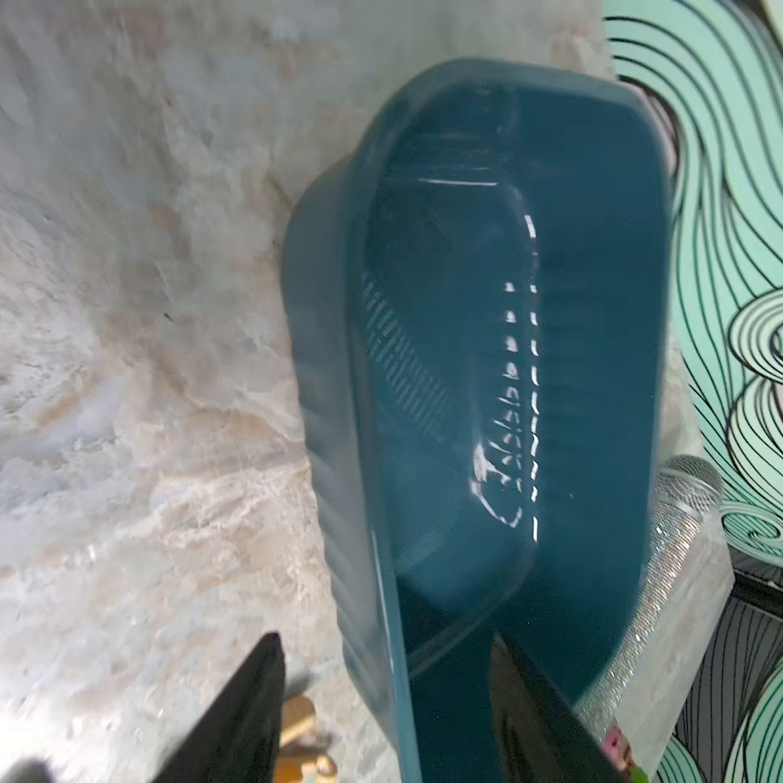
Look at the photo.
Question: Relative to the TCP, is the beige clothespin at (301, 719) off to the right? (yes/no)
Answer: No.

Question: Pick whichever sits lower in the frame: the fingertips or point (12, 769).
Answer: Point (12, 769).

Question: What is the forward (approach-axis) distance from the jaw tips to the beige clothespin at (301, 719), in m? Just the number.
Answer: 0.045

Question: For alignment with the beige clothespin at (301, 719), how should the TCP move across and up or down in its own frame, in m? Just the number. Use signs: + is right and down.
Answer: (-0.037, 0.109)

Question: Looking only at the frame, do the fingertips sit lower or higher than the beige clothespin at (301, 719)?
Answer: Higher.

